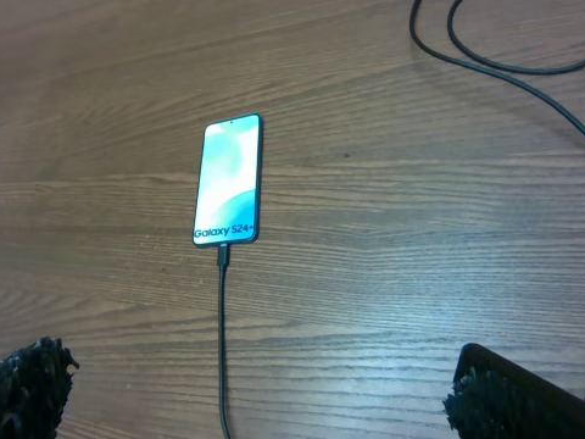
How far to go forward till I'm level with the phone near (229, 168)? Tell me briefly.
Still 35.9 centimetres.
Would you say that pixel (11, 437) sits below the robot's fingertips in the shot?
Yes.
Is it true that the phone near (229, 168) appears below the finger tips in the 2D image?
No.
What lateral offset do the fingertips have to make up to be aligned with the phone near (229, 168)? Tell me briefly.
Looks like 4.3 centimetres to the left.
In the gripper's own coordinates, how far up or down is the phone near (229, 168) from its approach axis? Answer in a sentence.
Go 6.5 centimetres down.
